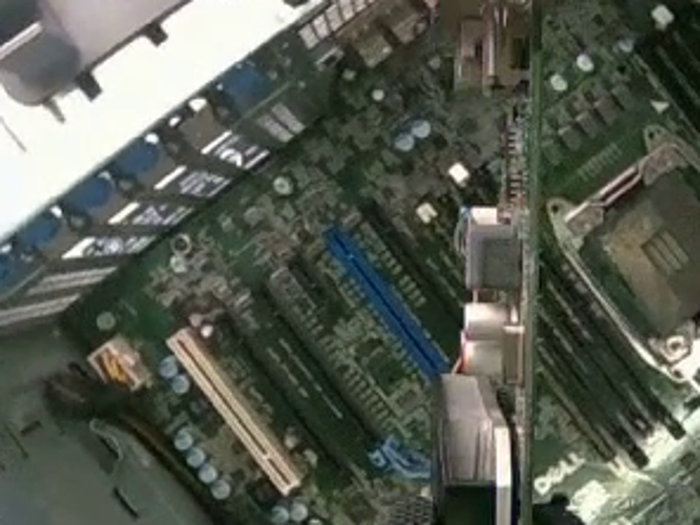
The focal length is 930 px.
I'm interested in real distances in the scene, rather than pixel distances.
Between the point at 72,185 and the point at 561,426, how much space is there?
0.804 feet

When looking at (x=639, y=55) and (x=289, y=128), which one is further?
(x=639, y=55)

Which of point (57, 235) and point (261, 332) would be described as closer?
point (57, 235)

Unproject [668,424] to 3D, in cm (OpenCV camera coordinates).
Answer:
(14.4, 7.3, 41.1)

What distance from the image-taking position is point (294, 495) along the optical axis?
42.4 centimetres

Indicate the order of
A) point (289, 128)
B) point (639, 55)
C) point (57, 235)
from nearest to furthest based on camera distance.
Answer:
point (57, 235) → point (289, 128) → point (639, 55)

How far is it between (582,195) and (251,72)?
178 millimetres

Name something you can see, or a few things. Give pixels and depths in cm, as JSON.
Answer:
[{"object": "CPU socket", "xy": [663, 244], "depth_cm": 41.3}]

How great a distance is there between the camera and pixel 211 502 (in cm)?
42.7

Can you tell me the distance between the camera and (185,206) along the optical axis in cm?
39.5

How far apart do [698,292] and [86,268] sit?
0.26m

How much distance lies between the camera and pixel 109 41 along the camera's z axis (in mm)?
443

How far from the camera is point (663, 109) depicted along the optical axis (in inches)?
16.22

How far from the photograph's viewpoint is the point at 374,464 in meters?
0.42

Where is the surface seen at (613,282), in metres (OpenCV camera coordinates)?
(0.120, 0.009, 0.414)

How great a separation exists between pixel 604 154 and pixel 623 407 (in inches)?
4.55

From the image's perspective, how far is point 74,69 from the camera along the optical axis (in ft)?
1.46

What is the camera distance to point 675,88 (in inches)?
16.11
